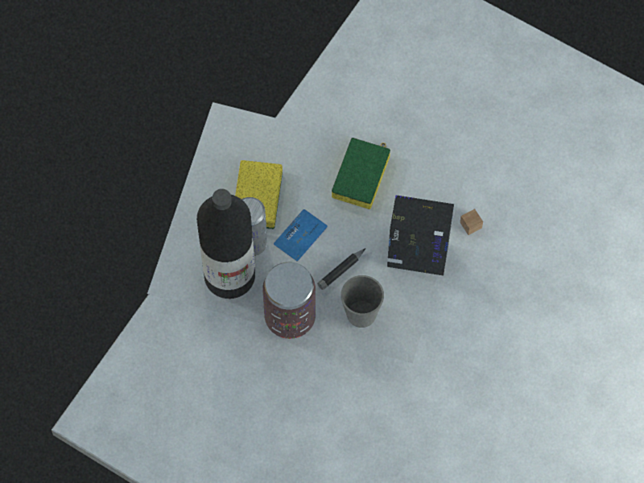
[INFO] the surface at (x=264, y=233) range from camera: 3.48 m.
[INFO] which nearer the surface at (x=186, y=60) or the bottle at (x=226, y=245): The bottle at (x=226, y=245).
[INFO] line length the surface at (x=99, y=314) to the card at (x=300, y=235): 0.78 m.
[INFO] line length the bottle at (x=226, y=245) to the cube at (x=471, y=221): 0.47 m.
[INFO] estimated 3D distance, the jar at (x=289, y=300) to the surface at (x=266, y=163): 0.33 m.
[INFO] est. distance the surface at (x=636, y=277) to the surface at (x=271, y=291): 0.64 m.
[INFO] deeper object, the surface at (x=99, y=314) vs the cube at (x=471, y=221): The surface at (x=99, y=314).
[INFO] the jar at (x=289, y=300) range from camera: 3.35 m.
